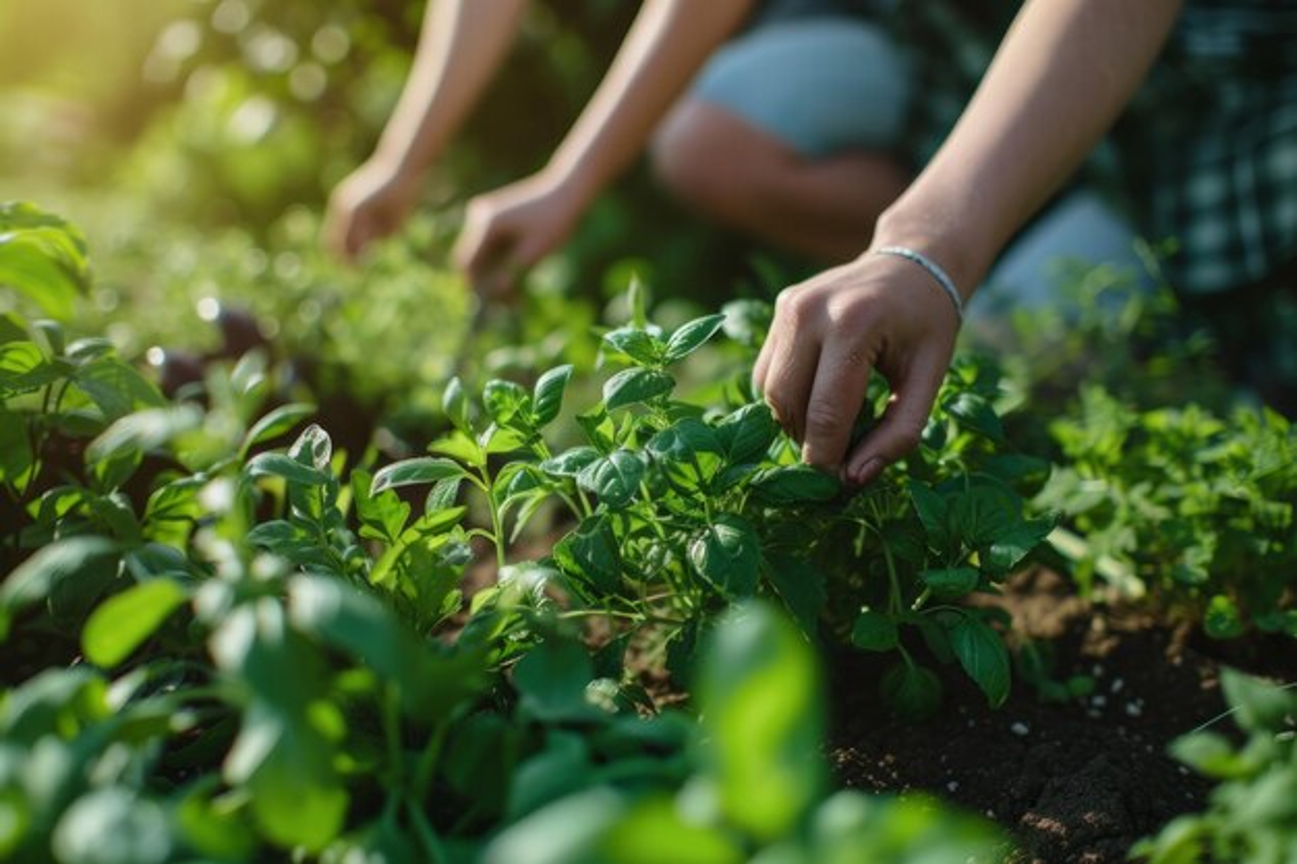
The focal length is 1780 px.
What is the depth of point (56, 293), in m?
0.972
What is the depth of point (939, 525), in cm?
90.1
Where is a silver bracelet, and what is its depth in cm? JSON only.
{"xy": [931, 272], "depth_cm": 94.9}
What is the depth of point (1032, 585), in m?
1.192
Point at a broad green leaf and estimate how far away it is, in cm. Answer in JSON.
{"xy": [761, 722], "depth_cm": 62.6}
